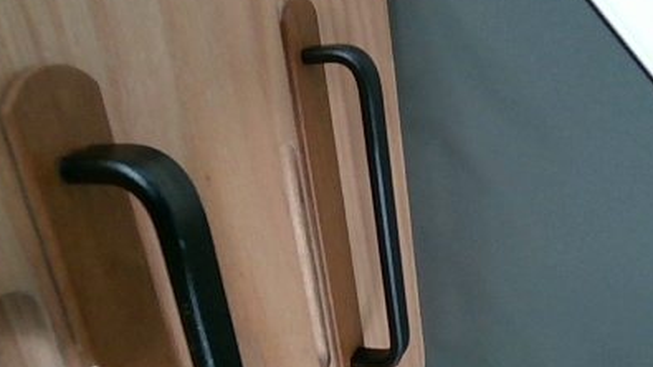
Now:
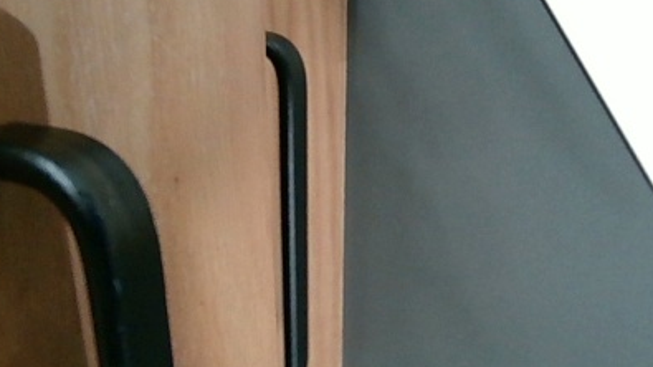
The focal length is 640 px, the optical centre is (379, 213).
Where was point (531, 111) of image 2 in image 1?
[571, 80]
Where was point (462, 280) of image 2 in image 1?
[526, 245]
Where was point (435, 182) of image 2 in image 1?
[490, 159]
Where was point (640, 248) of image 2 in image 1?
out of view
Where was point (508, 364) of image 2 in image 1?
[580, 317]
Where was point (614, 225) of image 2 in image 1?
out of view
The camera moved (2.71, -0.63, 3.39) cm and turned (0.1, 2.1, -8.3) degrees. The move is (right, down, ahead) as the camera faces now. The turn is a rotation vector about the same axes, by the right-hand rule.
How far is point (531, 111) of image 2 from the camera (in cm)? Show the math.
In image 1: (571, 80)
Lens distortion: small
Without the rotation = (571, 80) rotated by (-0.1, -2.1, 8.3) degrees = (563, 110)
Shift in x = 563 - 531 = 32 px
Pixels from centre = 563 - 379 = 184 px
Depth = (focal length * move right - pixels from centre * move ahead) / shift = (640 * 2.71 - 184 * 3.39) / 32 = (1734.4 - 623.76) / 32 = 1110.64 / 32 = 34.7 cm
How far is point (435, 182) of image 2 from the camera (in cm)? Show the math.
In image 1: (490, 159)
Lens distortion: small
Without the rotation = (490, 159) rotated by (-0.1, -2.1, 8.3) degrees = (473, 175)
Shift in x = 473 - 435 = 38 px
Pixels from centre = 473 - 379 = 94 px
Depth = (focal length * move right - pixels from centre * move ahead) / shift = (640 * 2.71 - 94 * 3.39) / 38 = (1734.4 - 318.66) / 38 = 1415.74 / 38 = 37.3 cm
